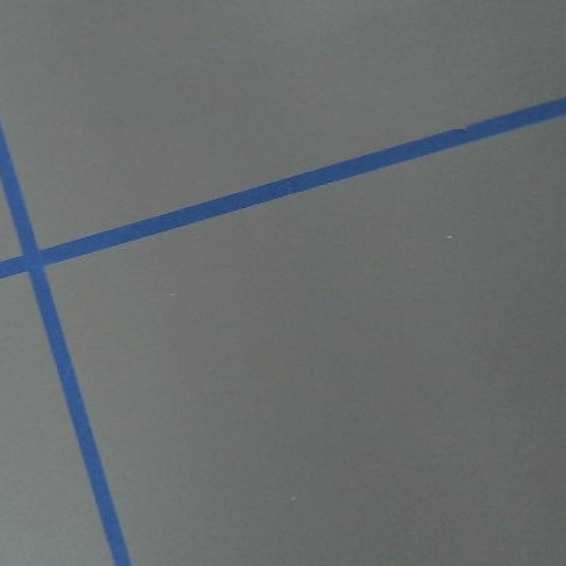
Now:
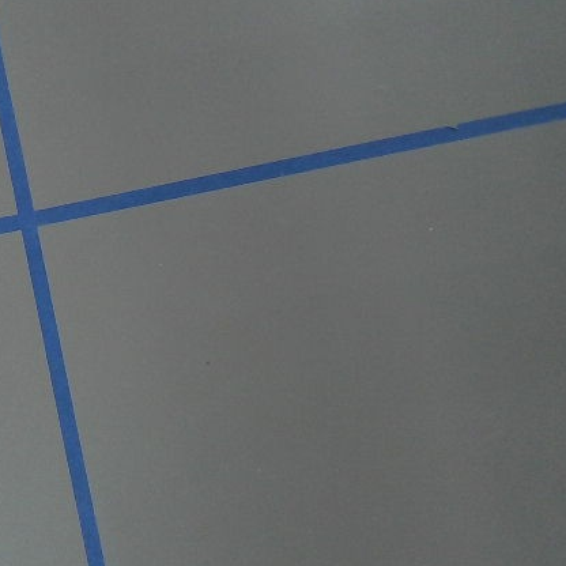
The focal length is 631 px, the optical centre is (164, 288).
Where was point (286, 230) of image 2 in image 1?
[298, 249]
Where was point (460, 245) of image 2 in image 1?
[479, 250]
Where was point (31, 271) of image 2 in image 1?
[42, 312]
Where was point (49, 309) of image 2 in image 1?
[63, 349]
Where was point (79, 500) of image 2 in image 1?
[110, 539]
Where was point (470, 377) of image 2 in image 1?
[498, 385]
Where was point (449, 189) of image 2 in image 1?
[464, 194]
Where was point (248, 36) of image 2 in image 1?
[243, 52]
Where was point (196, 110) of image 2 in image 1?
[196, 134]
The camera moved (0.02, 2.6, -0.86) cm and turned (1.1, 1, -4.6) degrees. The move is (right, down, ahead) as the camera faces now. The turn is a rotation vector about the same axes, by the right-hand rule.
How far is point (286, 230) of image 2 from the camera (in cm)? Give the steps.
Match in image 1: (298, 249)
Lens distortion: small
With the camera's turn undone = (298, 249) rotated by (-1.1, -1, 4.6) degrees = (289, 272)
Parallax in y = 272 - 230 = 42 px
Pixels from centre = 272 - 288 = -16 px
Depth = (focal length * move down - pixels from centre * move ahead) / parallax = (631 * 2.6 - (-16) * (-0.86)) / 42 = (1640.6 - 13.76) / 42 = 1626.84 / 42 = 38.7 cm
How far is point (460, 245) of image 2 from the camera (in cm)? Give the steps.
Match in image 1: (479, 250)
Lens distortion: small
With the camera's turn undone = (479, 250) rotated by (-1.1, -1, 4.6) degrees = (467, 287)
Parallax in y = 287 - 245 = 42 px
Pixels from centre = 287 - 288 = -1 px
Depth = (focal length * move down - pixels from centre * move ahead) / parallax = (631 * 2.6 - (-1) * (-0.86)) / 42 = (1640.6 - 0.86) / 42 = 1639.74 / 42 = 39.0 cm
